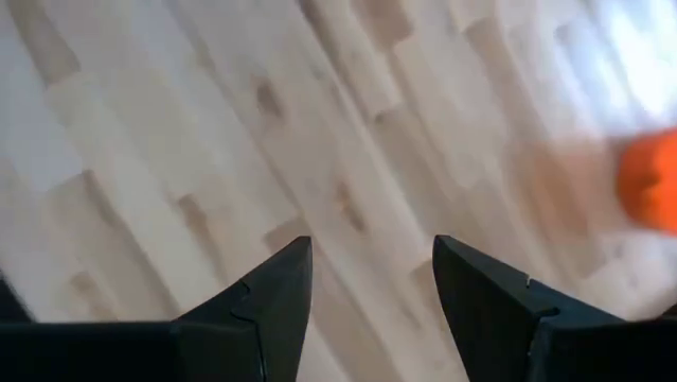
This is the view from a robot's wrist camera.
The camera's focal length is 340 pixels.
The point at (499,20) from the point at (462,55), distance in meters? Return JSON.
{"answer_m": 0.055}
Tell me if the point at (499,20) is nearer to the camera than 0.5 m. Return JSON.
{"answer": true}
Give the 3D distance separating the point at (341,276) and the point at (176,210). Answer in meters. Return JSON.
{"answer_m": 0.156}
Tell me how far into the scene the point at (462,55) sits, measured from the camera. Answer in meters. Return JSON.
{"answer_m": 0.331}
How far off is the point at (284,292) from whoever took this picture in meters? Return JSON.
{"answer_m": 0.072}
